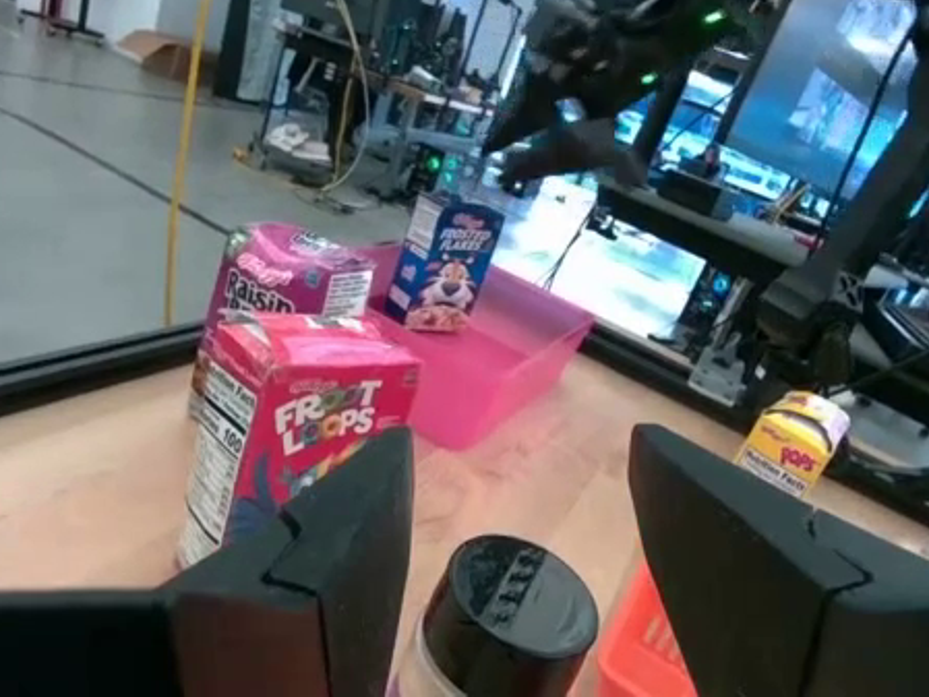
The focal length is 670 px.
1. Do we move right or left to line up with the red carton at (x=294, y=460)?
Left
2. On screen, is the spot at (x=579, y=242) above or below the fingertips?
Above
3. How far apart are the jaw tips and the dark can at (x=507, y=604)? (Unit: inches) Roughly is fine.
3in
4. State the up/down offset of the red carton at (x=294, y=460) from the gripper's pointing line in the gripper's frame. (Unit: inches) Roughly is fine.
3in down
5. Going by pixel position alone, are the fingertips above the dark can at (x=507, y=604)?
Yes
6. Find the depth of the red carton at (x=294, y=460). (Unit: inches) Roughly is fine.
10in
